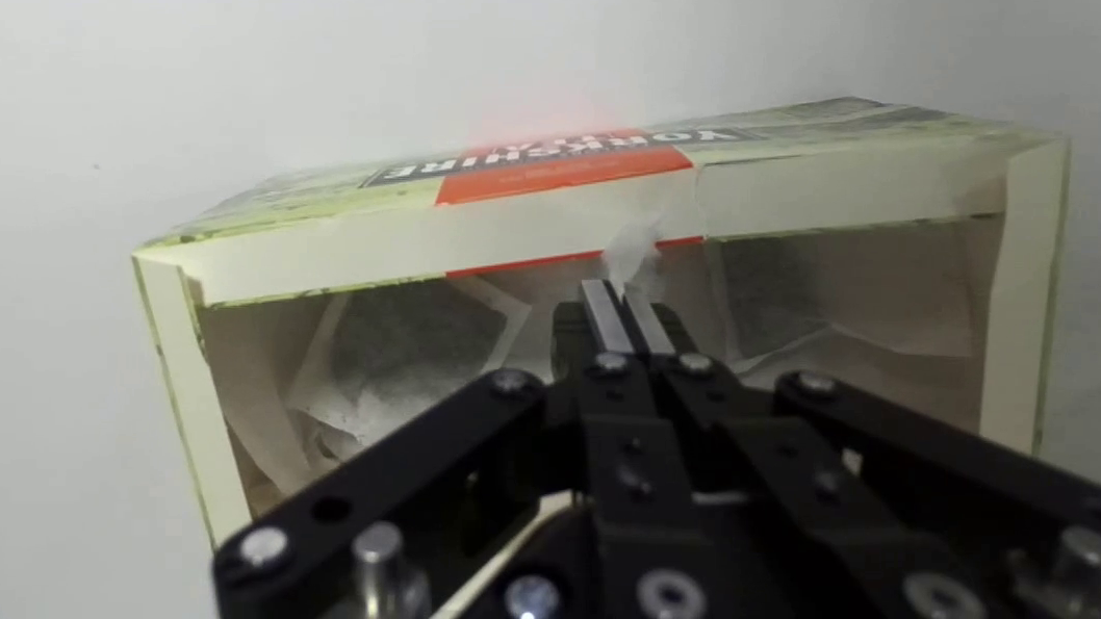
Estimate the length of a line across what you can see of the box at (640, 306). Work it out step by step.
Actual size ≈ 23.8 cm
Endpoints: (161, 361), (1057, 260)
Size in the image = √((1057 - 161)² + (361 - 260)²) = 902 px
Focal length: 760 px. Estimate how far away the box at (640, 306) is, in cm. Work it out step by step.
Distance from the camera = focal length × actual size / size in the image = 760 × 23.8 / 902 = 20.1 cm
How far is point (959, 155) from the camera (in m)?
0.18
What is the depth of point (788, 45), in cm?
29.9
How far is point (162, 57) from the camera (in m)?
0.31
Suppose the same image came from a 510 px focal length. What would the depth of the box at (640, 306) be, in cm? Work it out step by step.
Distance from the camera = focal length × actual size / size in the image = 510 × 23.8 / 902 = 13.5 cm
